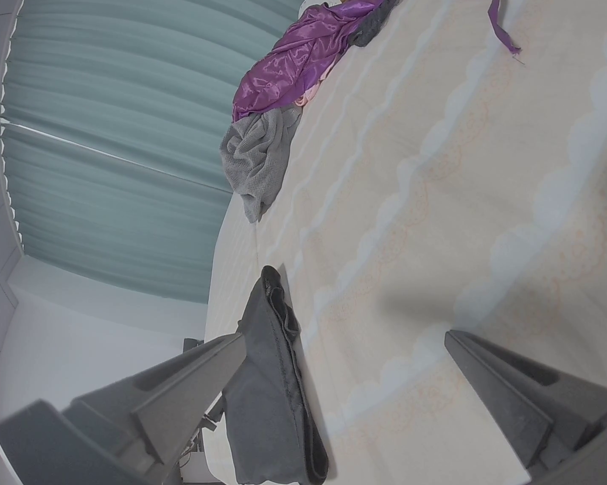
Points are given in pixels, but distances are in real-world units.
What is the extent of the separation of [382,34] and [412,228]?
0.838 feet

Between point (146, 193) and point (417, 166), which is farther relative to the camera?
point (146, 193)

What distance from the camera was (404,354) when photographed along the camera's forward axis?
0.098 meters

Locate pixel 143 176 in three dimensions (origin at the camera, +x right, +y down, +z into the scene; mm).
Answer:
(-1287, -496, 1529)

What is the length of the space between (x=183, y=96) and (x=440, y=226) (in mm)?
1723

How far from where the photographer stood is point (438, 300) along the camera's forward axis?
0.089 meters

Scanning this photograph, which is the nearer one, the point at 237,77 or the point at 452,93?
the point at 452,93

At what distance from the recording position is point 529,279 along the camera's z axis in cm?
5.4

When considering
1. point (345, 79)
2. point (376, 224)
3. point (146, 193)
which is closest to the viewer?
point (376, 224)

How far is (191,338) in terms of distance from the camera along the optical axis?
2.295 metres

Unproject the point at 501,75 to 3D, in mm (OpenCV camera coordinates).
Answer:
(101, -89, 67)

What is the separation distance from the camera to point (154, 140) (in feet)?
4.504

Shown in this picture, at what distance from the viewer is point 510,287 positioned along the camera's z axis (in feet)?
0.199

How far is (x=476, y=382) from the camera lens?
5.7 cm

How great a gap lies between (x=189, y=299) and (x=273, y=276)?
2.775m

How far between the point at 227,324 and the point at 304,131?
0.475 metres

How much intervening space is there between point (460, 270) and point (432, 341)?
36 millimetres

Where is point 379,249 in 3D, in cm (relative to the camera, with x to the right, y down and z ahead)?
(4.7, 0.5, 13.3)

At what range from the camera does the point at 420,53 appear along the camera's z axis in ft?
0.415

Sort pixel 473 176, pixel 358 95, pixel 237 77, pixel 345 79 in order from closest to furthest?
pixel 473 176 < pixel 358 95 < pixel 345 79 < pixel 237 77

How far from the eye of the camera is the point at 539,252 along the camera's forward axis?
5.2 centimetres

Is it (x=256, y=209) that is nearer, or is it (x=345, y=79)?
(x=345, y=79)

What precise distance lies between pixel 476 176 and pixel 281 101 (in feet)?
1.316
